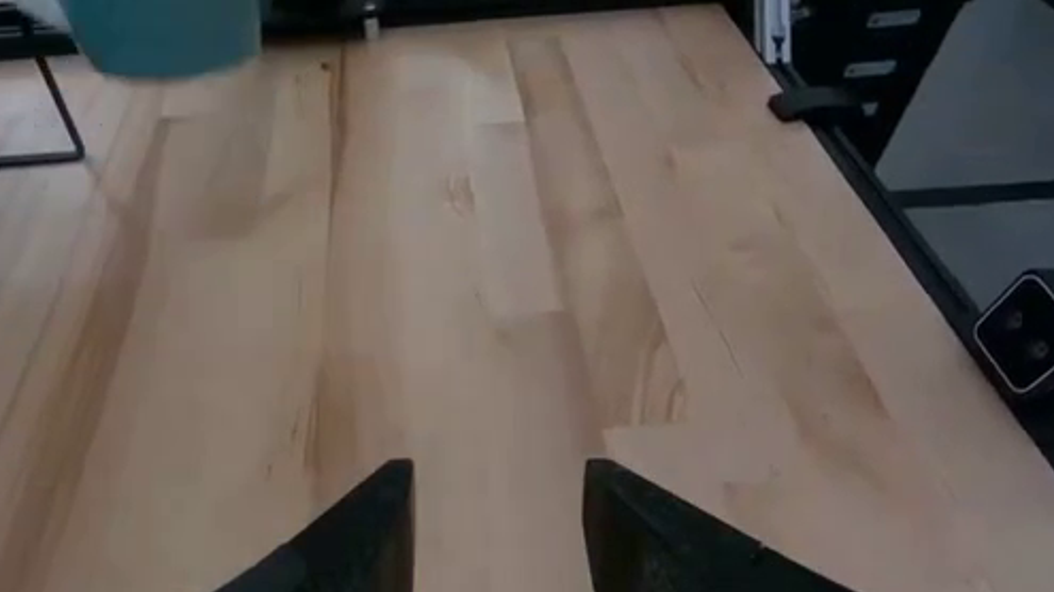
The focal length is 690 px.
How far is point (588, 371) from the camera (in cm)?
35.4
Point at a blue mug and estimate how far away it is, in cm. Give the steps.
Position in the image: (152, 30)
Opposite edges: (73, 33), (258, 33)
Span in the image = 258 − 73 = 185 px
Physical span ≈ 7.6 cm
Depth = focal length × physical span / span in the image = 690 × 7.6 / 185 = 28.3 cm
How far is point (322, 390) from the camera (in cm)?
35.3
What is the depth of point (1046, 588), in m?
0.274
